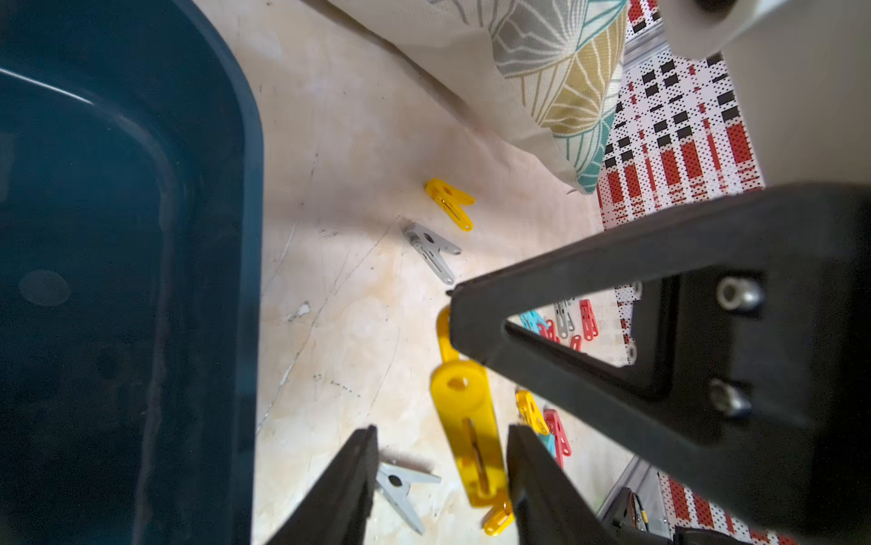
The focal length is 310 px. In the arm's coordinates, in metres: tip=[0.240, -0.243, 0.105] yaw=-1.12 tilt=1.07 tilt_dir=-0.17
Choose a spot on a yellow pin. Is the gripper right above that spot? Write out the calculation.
Yellow pin: pixel (463, 405)
Spot straight below the gripper: (440, 442)
Error right in the image ≈ -0.008 m (as if seen from straight overhead; perspective puts the point's pixel right of the landing spot)
Error up in the image ≈ 0.011 m
Image right, in the arm's axes = (cos(yaw), sin(yaw)) = (cos(-1.12), sin(-1.12)) = (0.436, -0.900)
Image up, in the arm's axes = (-sin(yaw), cos(yaw)) = (0.900, 0.436)
Move = error right × image right + error up × image up = -0.008 × (0.436, -0.900) + 0.011 × (0.900, 0.436) = (0.006, 0.012) m
Target = tip + move = (0.240, -0.243) + (0.006, 0.012) = (0.246, -0.231) m
Length of the move = √(0.006² + 0.012²) = 0.013 m
Lined up (within 0.02 m)? 0.013 < 0.02, so yes
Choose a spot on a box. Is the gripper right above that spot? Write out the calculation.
Box: pixel (252, 237)
Spot straight below the gripper: (440, 442)
Error right in the image ≈ -0.054 m
Error up in the image ≈ 0.056 m
Image right, in the arm's axes = (cos(yaw), sin(yaw)) = (cos(-1.12), sin(-1.12)) = (0.436, -0.900)
Image up, in the arm's axes = (-sin(yaw), cos(yaw)) = (0.900, 0.436)
Move = error right × image right + error up × image up = -0.054 × (0.436, -0.900) + 0.056 × (0.900, 0.436) = (0.027, 0.073) m
Target = tip + move = (0.240, -0.243) + (0.027, 0.073) = (0.267, -0.170) m
Length of the move = √(0.027² + 0.073²) = 0.078 m
Lined up (within 0.02 m)? 0.078 ≥ 0.02, so no
